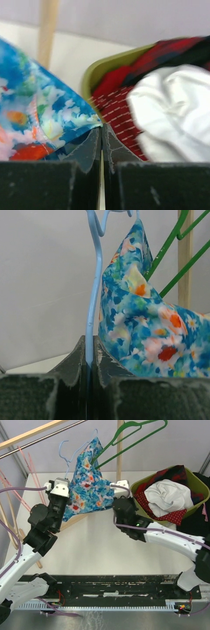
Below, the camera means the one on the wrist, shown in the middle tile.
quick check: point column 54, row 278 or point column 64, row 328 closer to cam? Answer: point column 54, row 278
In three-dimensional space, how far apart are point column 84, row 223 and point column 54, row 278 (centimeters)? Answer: 17.8
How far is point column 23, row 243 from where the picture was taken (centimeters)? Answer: 50.2
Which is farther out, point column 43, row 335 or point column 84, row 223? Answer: point column 43, row 335
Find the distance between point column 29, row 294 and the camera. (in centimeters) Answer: 57.9
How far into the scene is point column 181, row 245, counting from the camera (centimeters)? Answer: 36.5
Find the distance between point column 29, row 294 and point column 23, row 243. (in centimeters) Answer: 15.2
